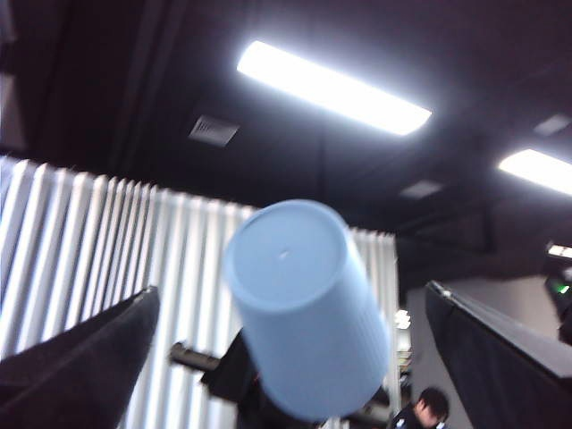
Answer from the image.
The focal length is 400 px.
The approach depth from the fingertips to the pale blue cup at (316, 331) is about 1.5 centimeters.
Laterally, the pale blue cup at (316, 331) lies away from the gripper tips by 0.9 centimeters to the right.
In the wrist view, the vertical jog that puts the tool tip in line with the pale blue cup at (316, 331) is 2.4 centimeters down.
